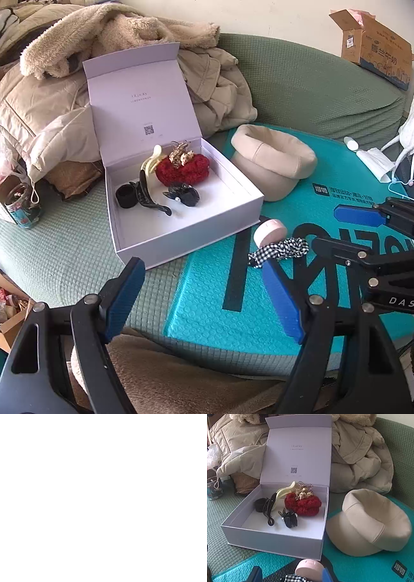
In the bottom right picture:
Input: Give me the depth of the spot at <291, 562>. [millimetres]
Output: about 255 mm
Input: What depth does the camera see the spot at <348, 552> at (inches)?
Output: about 10.8 in
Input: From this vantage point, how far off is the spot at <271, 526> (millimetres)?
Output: about 344 mm
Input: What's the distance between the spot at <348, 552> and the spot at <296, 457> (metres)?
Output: about 0.321 m
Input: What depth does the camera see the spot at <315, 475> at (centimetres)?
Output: about 42.9 cm
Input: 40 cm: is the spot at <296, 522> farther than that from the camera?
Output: no
